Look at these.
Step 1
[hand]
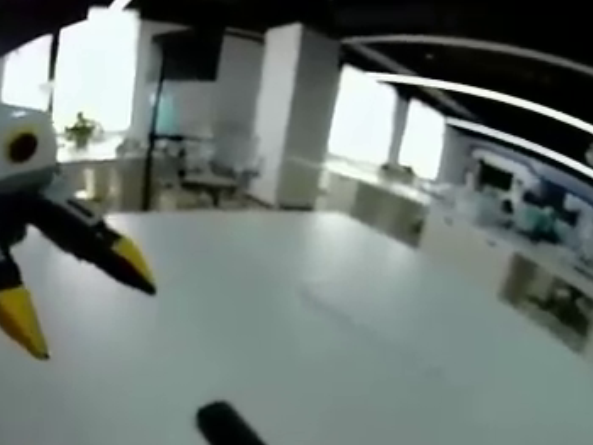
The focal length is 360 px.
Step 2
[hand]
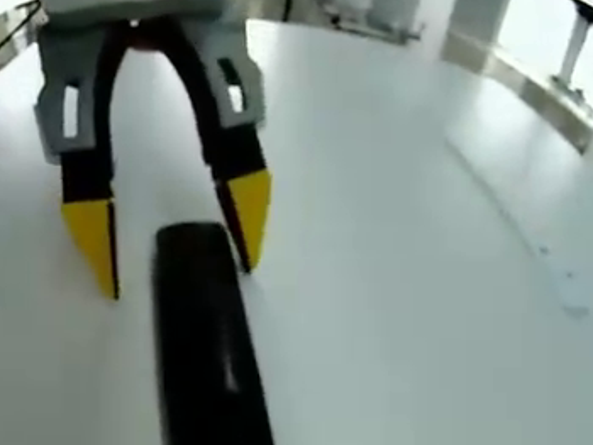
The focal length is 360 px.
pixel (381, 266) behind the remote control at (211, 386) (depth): 10 cm.
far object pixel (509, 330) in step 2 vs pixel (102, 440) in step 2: Pixel (509, 330) in step 2.
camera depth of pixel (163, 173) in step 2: 23 cm.
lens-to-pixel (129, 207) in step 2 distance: 20 cm.
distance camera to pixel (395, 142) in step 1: 520 cm.
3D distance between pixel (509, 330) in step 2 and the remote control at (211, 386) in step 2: 19 cm.
